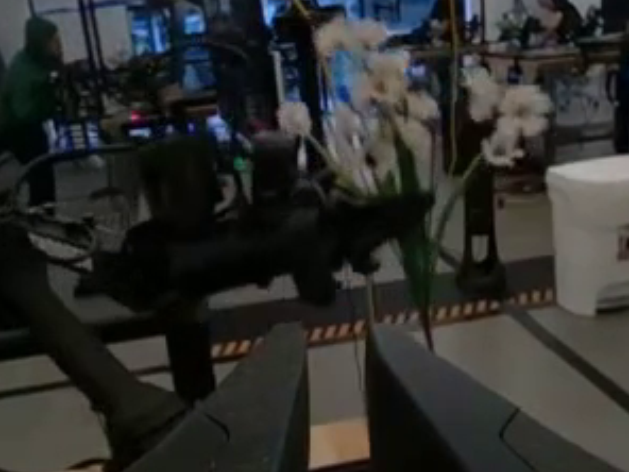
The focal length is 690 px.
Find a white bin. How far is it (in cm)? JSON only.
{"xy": [613, 234], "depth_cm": 276.8}
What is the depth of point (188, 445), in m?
0.066
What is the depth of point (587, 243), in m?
2.814
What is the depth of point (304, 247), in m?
0.506
